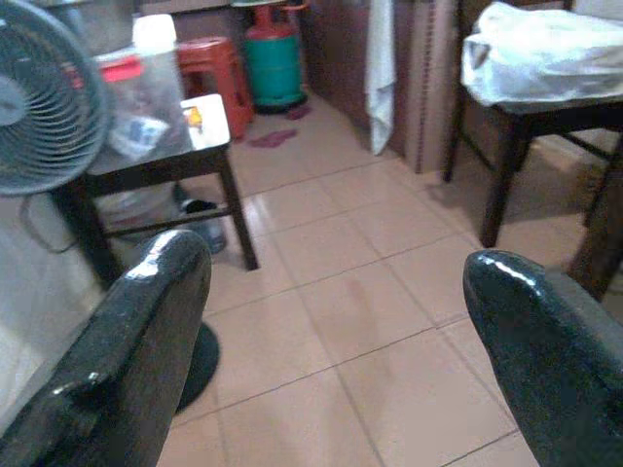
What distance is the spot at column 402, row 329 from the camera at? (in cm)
95.4 cm
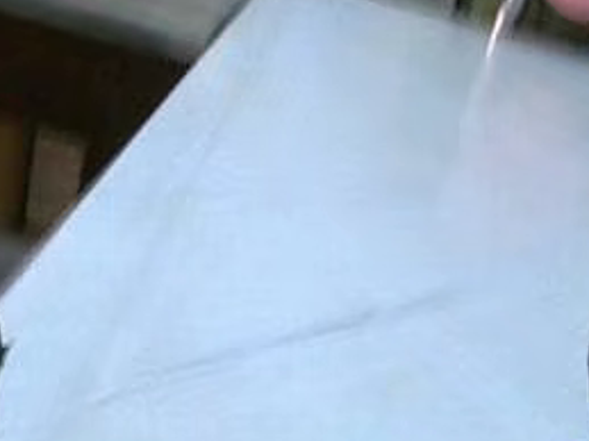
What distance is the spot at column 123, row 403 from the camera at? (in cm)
18.5 cm
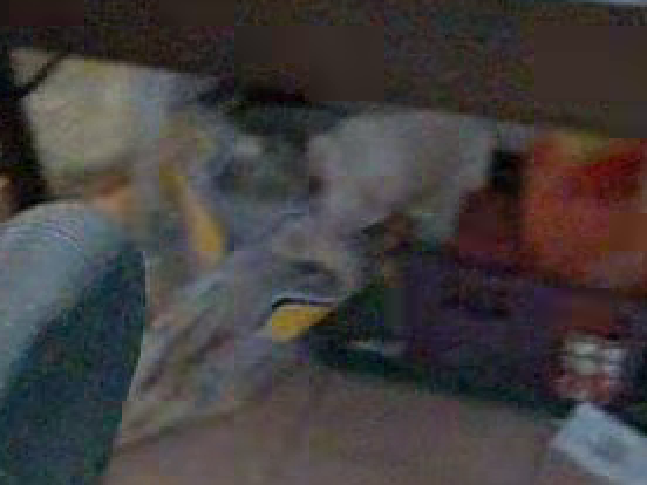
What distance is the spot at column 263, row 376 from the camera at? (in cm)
119.5 cm
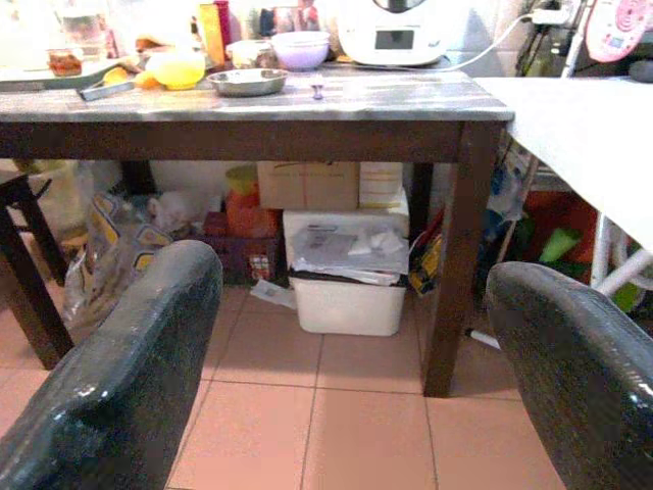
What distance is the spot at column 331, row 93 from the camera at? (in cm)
75.8 cm
